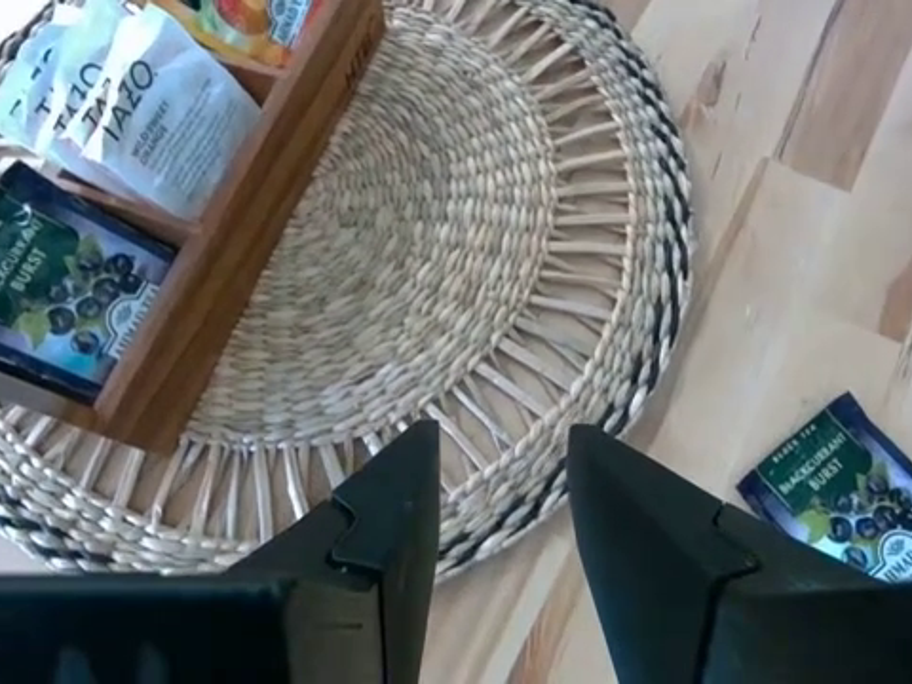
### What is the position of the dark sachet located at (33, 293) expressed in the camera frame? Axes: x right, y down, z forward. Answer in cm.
[-15.3, -1.9, 21.9]

